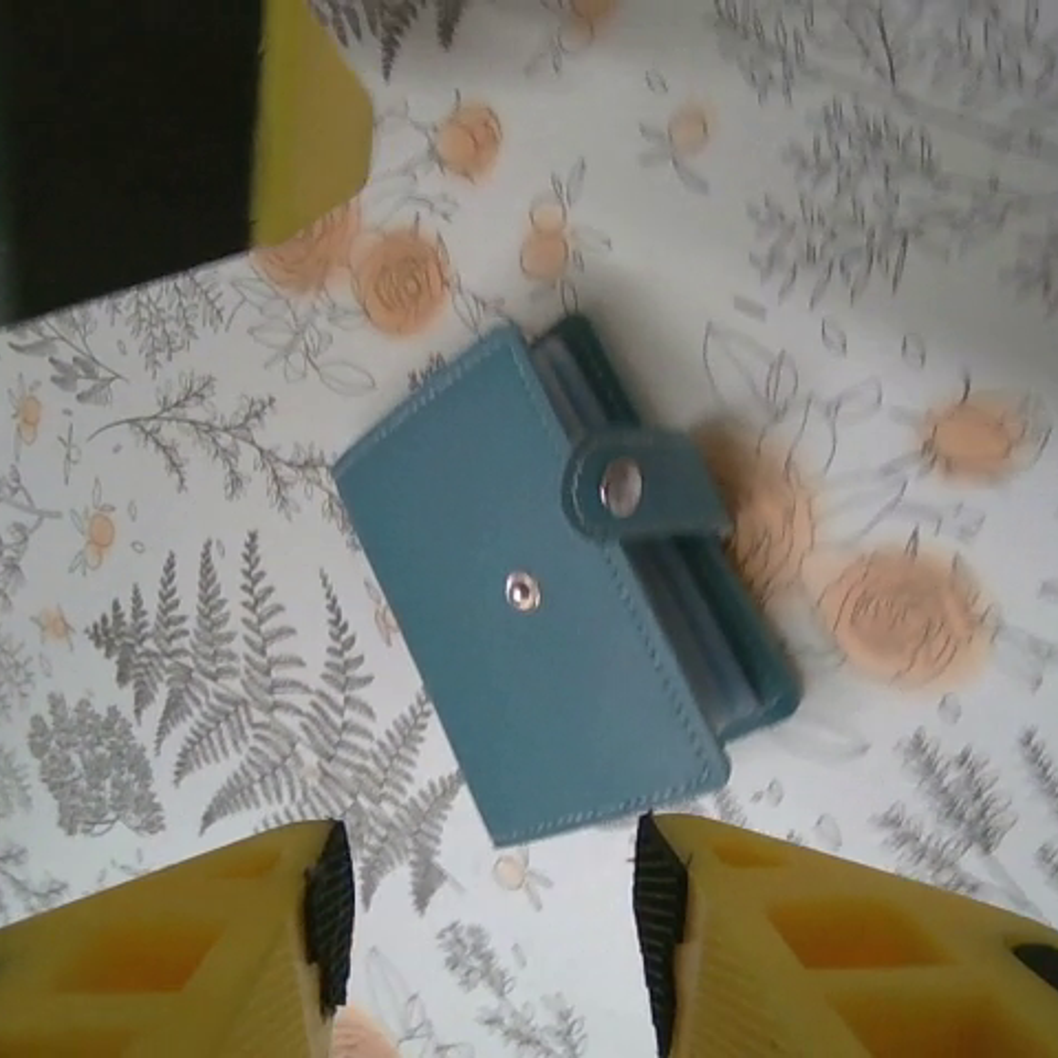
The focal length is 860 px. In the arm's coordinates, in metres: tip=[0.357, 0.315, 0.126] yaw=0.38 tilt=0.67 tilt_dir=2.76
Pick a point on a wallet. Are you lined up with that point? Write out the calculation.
Wallet: at (538, 530)
Where the gripper would land, going straight down: (706, 708)
Offset right in the picture ≈ -0.034 m
Offset up in the picture ≈ 0.035 m
Picture right, in the arm's axes = (cos(yaw), sin(yaw)) = (cos(0.38), sin(0.38)) = (0.929, 0.371)
Picture up, in the arm's axes = (-sin(yaw), cos(yaw)) = (-0.371, 0.929)
Move = offset right × picture right + offset up × picture up = -0.034 × (0.929, 0.371) + 0.035 × (-0.371, 0.929) = (-0.045, 0.020) m
New position = tip + move = (0.357, 0.315) + (-0.045, 0.020) = (0.312, 0.335) m
Distance to move = √((-0.045)² + 0.020²) = 0.049 m
Lined up (within 0.02 m)? 0.049 ≥ 0.02, so no
